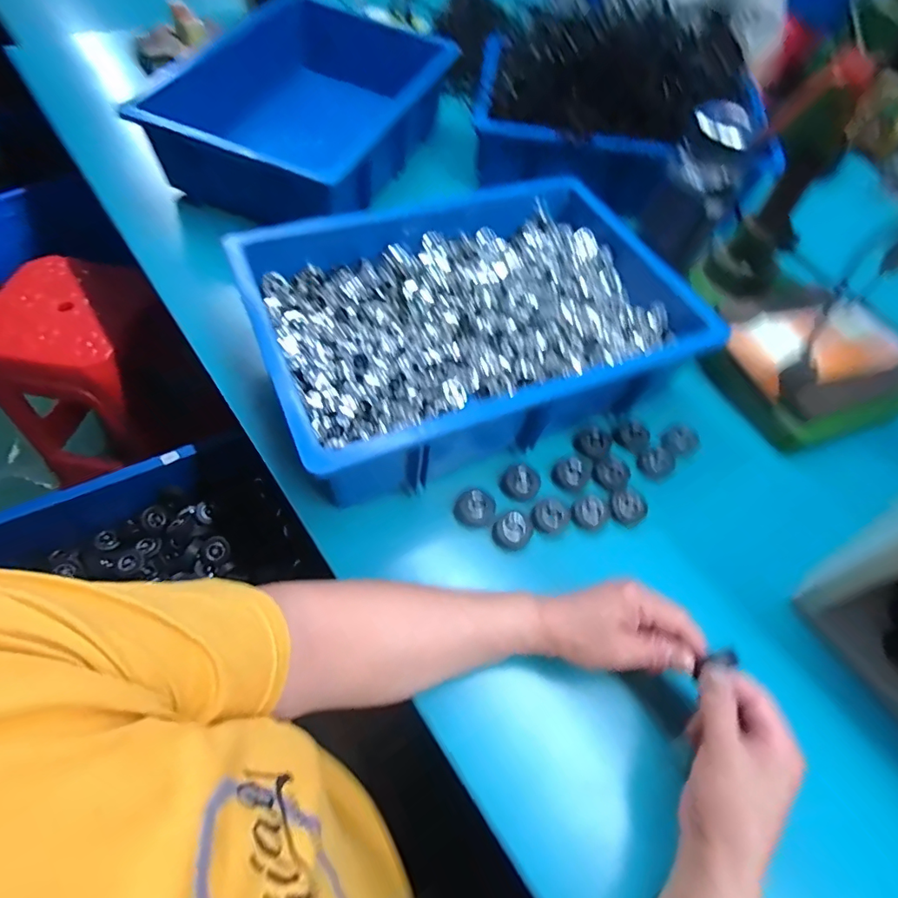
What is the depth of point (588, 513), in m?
0.479
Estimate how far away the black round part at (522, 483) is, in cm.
49.1
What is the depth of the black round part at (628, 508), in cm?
49.2
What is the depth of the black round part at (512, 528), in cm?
46.0
